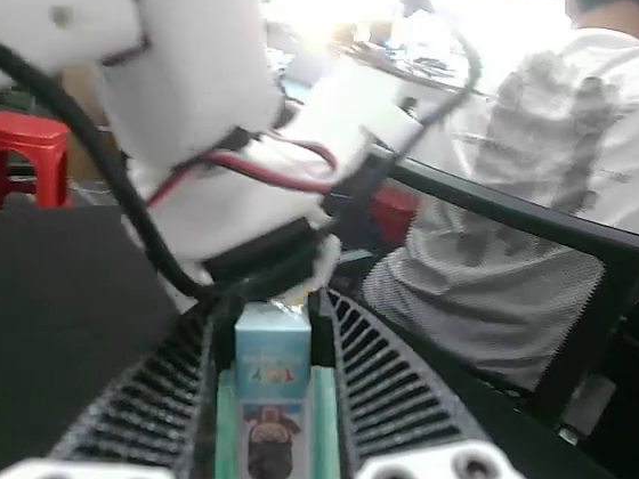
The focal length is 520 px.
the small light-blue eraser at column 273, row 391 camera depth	12.6 centimetres.
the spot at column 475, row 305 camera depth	75.2 centimetres.
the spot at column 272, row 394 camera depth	12.6 centimetres.
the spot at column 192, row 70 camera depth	13.6 centimetres.
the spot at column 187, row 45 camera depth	13.3 centimetres.
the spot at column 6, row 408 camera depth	35.7 centimetres.
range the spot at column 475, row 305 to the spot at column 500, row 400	24.6 centimetres.
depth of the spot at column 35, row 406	36.6 centimetres.
